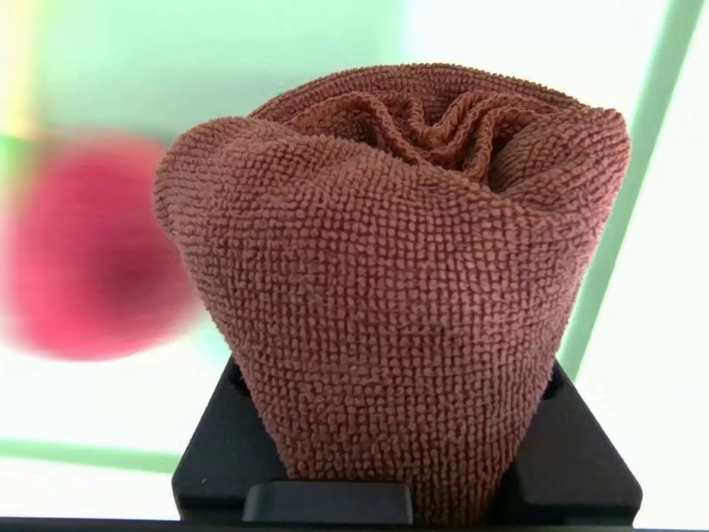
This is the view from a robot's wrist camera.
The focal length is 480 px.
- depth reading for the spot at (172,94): 16.9 centimeters
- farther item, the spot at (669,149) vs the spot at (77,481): the spot at (77,481)
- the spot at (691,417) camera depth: 22.2 centimeters
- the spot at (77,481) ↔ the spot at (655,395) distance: 28.5 centimeters
